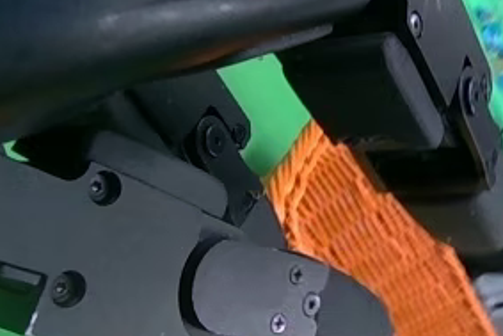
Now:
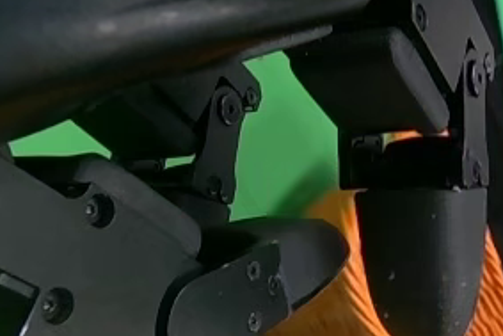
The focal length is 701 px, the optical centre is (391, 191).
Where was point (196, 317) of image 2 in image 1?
on the gripper
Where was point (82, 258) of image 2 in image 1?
on the gripper
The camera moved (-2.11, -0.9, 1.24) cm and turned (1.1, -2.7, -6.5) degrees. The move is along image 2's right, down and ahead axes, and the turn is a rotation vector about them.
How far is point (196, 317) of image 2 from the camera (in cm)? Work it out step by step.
Same point in image 1: it moves with the camera, so can't triangulate
Depth by eye ≈ 10.1 cm
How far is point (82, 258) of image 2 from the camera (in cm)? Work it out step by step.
Same point in image 1: it moves with the camera, so can't triangulate
Depth by eye ≈ 8.4 cm
